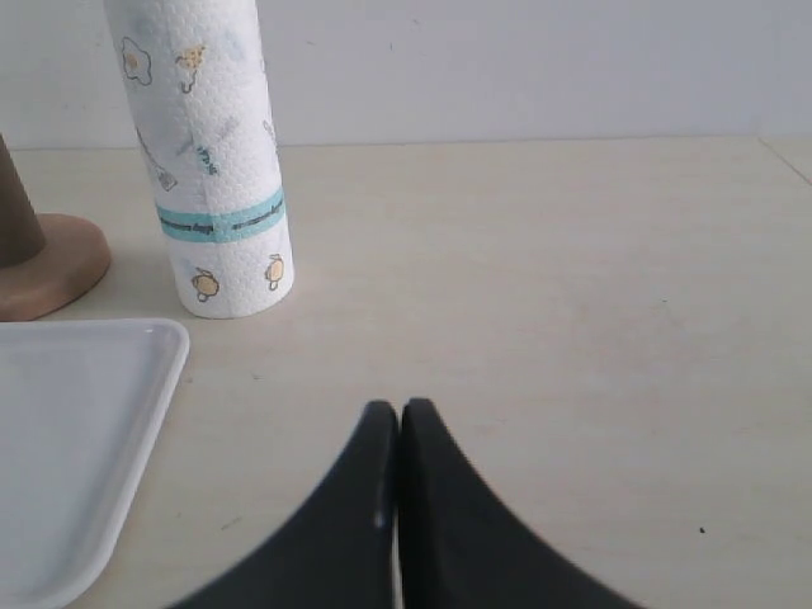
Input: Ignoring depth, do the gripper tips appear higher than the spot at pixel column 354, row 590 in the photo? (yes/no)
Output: yes
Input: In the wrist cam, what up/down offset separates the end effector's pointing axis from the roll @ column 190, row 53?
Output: up: 6.7 centimetres
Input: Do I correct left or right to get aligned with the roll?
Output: left
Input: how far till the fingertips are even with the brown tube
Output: 34.2 centimetres
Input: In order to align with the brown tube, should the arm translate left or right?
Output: left
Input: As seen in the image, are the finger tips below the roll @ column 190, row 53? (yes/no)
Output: yes
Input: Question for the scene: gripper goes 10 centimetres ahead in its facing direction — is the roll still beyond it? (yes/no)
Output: yes
